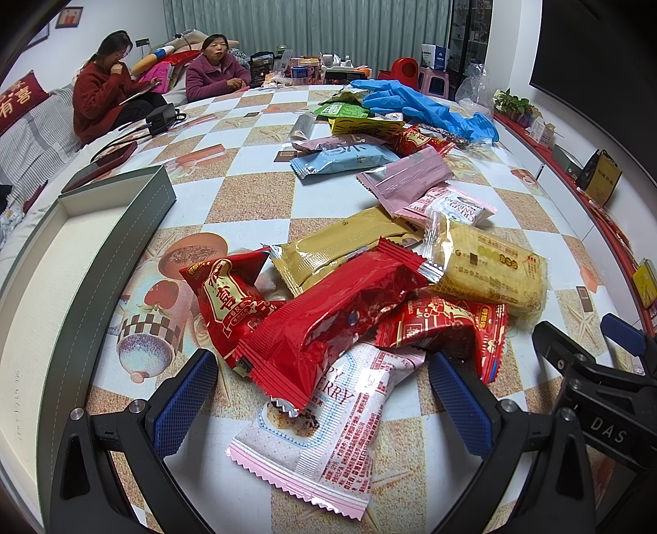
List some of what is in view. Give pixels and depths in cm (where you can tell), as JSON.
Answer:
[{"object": "heaped snack packets", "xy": [328, 311], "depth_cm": 8.4}, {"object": "grey box", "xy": [110, 229]}]

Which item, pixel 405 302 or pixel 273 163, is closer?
pixel 405 302

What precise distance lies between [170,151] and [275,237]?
0.237 m

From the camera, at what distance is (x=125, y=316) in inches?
4.75

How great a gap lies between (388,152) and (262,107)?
25.3 cm

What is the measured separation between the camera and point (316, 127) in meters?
0.264

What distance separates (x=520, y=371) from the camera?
102 millimetres

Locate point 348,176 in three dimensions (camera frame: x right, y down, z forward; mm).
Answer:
(21, -87, 197)

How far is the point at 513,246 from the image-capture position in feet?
0.380

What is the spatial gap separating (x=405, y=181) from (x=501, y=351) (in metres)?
0.128

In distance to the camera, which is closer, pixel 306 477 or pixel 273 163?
pixel 306 477

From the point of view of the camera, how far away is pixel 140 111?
2.678ft

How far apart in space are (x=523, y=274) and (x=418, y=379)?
0.086 meters

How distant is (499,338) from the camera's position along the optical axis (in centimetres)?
9.8

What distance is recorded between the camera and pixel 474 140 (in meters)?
0.246

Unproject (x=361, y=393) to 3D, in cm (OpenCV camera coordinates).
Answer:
(1.4, 4.0, 8.3)

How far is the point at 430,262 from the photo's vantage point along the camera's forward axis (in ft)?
0.353

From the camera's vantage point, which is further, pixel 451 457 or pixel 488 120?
pixel 488 120
